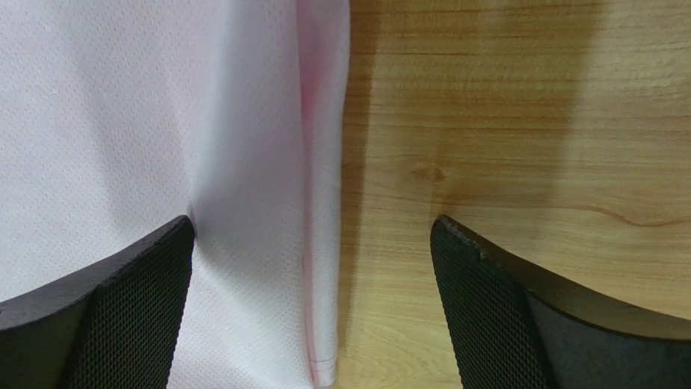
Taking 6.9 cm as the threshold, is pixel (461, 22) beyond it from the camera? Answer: yes
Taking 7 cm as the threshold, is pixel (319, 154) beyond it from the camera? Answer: yes
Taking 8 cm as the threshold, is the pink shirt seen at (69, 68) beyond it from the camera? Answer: yes
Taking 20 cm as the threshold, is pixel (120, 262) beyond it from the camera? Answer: no
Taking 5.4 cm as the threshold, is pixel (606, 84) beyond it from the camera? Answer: yes
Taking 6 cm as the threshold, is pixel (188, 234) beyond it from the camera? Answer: yes
